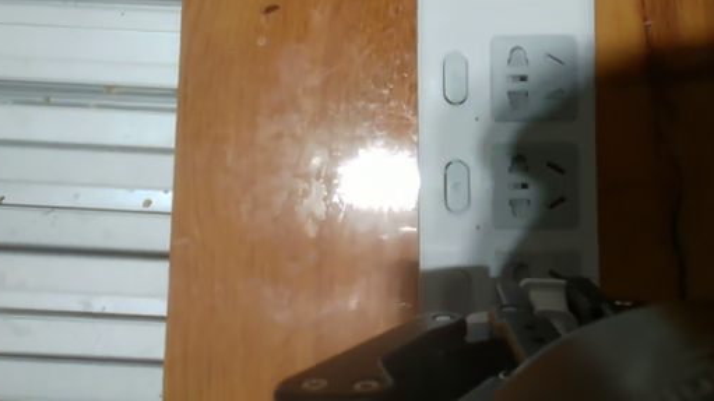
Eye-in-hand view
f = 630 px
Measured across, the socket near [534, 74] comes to 34 mm.
